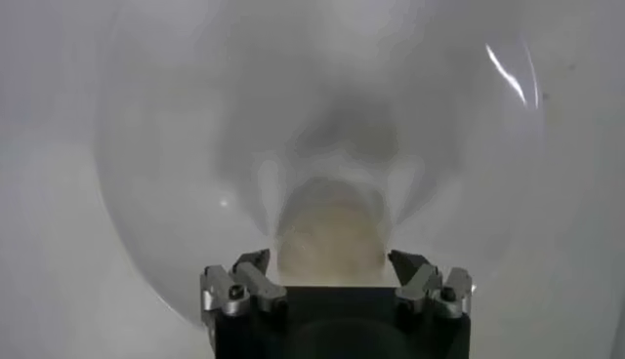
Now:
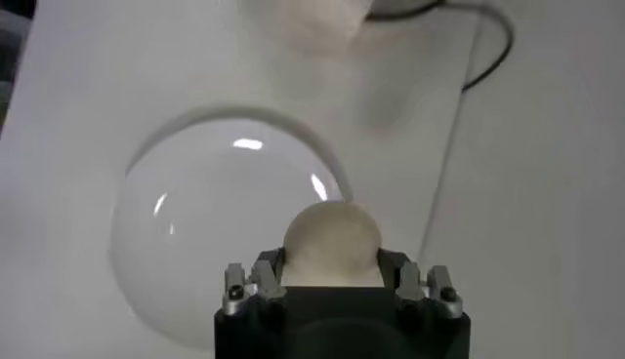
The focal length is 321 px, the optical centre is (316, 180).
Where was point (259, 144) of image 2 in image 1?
out of view
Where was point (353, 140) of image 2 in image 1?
out of view
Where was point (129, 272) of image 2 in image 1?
[149, 227]
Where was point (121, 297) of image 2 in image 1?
[144, 271]
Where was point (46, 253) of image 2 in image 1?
[2, 202]
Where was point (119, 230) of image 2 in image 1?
[118, 150]
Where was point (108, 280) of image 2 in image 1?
[118, 244]
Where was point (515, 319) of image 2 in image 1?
out of view
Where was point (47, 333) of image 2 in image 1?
[34, 338]
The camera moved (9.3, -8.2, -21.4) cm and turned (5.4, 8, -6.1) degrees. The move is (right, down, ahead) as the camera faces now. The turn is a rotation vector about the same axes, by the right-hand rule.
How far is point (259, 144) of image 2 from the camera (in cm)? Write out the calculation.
In image 1: out of view, so can't triangulate
Depth by eye ≈ 44.3 cm
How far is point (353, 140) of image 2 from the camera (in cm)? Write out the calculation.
In image 1: out of view, so can't triangulate
Depth by eye ≈ 49.5 cm
